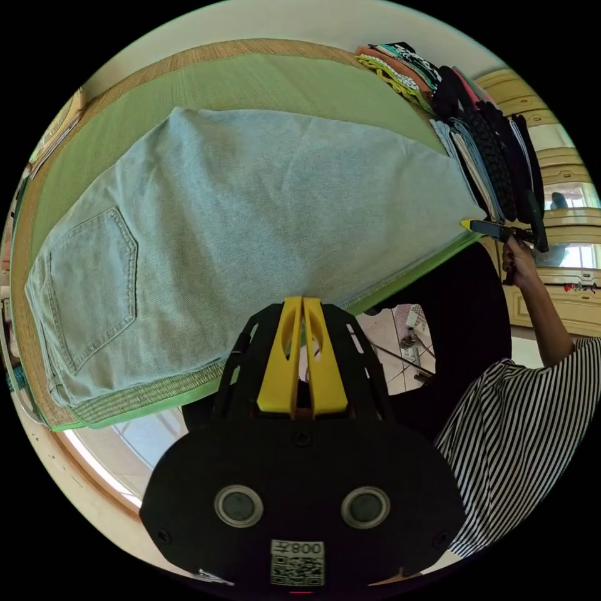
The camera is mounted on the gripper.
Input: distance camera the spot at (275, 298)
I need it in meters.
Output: 0.204 m.
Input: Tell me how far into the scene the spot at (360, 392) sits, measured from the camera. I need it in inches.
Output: The spot at (360, 392) sits about 2.6 in away.
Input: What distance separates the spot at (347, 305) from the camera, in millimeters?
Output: I'd say 231 mm.
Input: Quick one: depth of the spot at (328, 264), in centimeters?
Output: I'd say 22.2 cm.
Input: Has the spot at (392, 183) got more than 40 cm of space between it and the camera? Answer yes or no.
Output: No
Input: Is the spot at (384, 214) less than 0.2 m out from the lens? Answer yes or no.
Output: No
